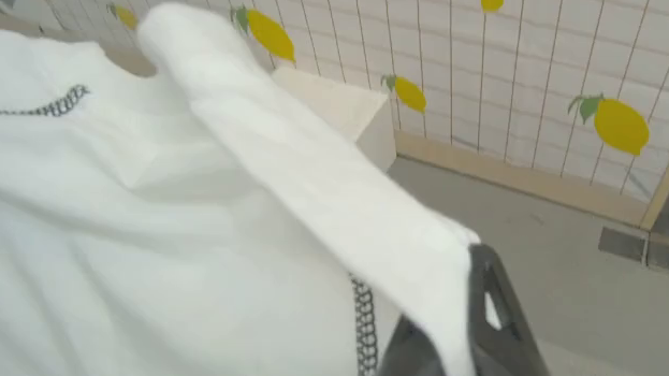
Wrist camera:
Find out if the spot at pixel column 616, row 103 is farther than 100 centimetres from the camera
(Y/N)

N

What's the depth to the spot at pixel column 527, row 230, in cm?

Around 84.3 centimetres.

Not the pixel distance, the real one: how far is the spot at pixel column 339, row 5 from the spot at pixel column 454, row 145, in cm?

Close to 29.1 centimetres.

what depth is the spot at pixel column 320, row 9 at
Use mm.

I'd say 843 millimetres.

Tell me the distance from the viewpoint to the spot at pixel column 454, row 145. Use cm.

Depth: 89.9 centimetres.

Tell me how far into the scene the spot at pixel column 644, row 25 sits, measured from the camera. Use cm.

57.7 centimetres.

